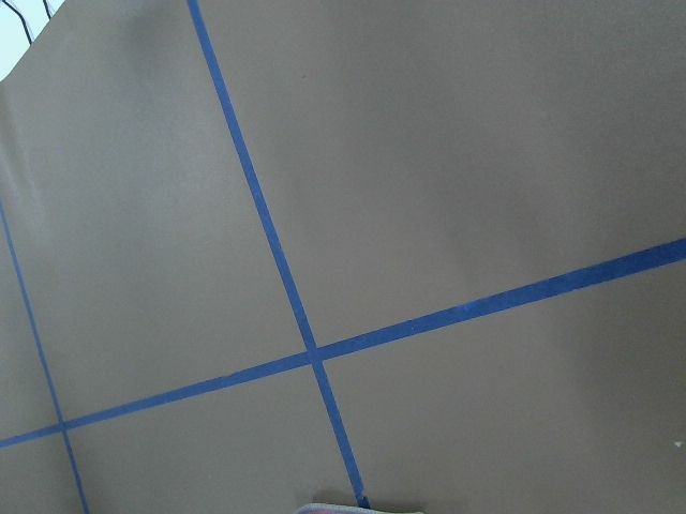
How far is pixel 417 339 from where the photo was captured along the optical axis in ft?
1.049

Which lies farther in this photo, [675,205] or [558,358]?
[558,358]

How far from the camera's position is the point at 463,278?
11.80 inches

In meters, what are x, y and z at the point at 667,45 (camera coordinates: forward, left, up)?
(0.234, -0.154, 0.100)

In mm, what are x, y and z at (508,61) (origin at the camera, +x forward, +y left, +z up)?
(273, -91, 107)

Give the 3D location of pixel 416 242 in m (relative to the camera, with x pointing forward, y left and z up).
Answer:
(0.314, -0.046, 0.008)

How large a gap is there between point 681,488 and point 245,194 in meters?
0.329

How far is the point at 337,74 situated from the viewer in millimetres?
333

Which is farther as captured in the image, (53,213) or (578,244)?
(53,213)

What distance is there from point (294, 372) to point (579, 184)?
0.779ft

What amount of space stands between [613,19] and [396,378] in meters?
0.239

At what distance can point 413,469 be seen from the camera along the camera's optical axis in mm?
331

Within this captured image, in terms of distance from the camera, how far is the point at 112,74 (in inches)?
18.24

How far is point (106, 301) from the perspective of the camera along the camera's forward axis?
0.506 metres

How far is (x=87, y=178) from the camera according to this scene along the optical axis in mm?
502

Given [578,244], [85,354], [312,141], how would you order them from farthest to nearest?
[85,354] → [312,141] → [578,244]

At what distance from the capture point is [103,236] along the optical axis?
0.498 metres

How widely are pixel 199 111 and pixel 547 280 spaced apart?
0.297m

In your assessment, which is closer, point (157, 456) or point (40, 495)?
point (157, 456)

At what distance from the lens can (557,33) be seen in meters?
0.258

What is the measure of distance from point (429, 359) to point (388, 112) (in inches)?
6.29

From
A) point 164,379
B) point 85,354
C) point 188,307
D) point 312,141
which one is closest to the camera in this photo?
point 312,141

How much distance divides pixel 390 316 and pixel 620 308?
0.134m
